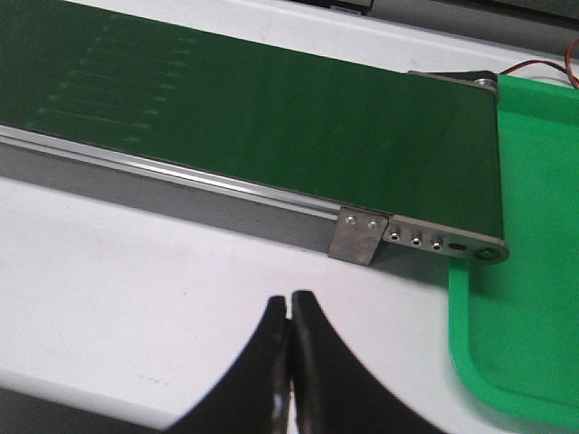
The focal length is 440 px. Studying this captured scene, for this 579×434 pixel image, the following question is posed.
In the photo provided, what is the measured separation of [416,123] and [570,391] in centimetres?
21.9

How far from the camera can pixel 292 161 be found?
32.1cm

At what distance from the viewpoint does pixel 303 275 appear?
1.145ft

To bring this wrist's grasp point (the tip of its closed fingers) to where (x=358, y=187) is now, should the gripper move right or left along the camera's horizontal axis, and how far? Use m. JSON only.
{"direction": "right", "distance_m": 0.048}

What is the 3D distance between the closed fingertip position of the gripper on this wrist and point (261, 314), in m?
0.218

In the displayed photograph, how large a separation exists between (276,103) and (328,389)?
0.302 metres

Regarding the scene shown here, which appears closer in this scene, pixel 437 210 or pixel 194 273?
pixel 437 210

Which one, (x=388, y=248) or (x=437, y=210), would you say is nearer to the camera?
(x=437, y=210)

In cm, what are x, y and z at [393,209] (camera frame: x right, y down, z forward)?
(7.3, 0.2, 30.3)

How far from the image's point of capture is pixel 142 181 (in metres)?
0.335

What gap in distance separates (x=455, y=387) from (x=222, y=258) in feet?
0.629

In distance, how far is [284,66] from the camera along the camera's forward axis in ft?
1.235

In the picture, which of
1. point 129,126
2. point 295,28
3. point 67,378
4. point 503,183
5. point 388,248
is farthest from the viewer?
point 295,28

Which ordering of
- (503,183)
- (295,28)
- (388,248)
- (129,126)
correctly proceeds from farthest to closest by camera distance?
1. (295,28)
2. (503,183)
3. (388,248)
4. (129,126)

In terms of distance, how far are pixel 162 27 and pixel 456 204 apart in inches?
11.23

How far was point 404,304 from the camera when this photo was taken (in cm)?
34.1

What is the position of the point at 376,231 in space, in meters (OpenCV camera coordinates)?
(0.063, 0.017, 0.312)

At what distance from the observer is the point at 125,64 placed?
0.362 meters

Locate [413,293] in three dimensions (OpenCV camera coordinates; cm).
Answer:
(9.9, 6.7, 34.7)

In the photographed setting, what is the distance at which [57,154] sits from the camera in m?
0.326

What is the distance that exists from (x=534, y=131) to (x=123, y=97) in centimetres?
39.2

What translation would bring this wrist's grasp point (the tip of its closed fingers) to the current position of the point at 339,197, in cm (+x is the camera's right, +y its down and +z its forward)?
(3.4, -3.8, 19.0)

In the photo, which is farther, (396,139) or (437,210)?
(396,139)

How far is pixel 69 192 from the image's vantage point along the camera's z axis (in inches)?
14.75

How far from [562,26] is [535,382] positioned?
0.414 meters

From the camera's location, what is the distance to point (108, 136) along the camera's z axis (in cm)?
32.0

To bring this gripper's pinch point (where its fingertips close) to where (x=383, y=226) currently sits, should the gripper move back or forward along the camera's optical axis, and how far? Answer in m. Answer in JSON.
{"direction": "forward", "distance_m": 0.190}
